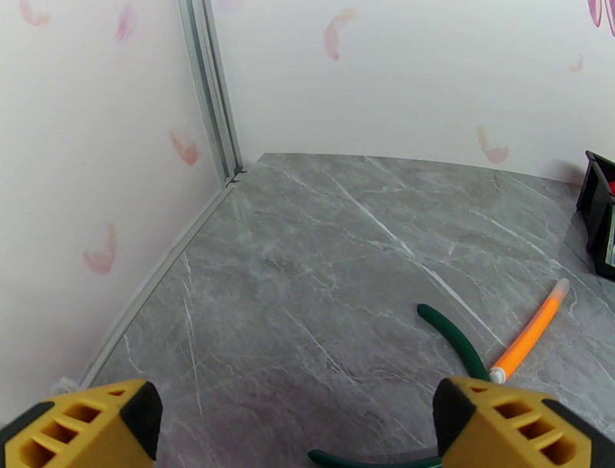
The nearer to the camera, of point (x=376, y=134) and point (x=407, y=226), is point (x=407, y=226).
Looking through the camera, point (x=340, y=169) is about 43.0cm away.
In this image, the depth of point (x=48, y=151) is roughly 22.3cm.
Comparing how far point (x=515, y=399) and point (x=240, y=113) are from the camera, the farther is point (x=240, y=113).
Relative to the camera, point (x=453, y=213) sits at a depth of 32.8cm.
Point (x=340, y=169) lies at a distance from point (x=453, y=213) of about 16.7cm.
distance from point (x=48, y=151) to point (x=240, y=113) is roughly 31.0cm
As the crow flies, point (x=515, y=399) to point (x=407, y=226) is 26.6cm.
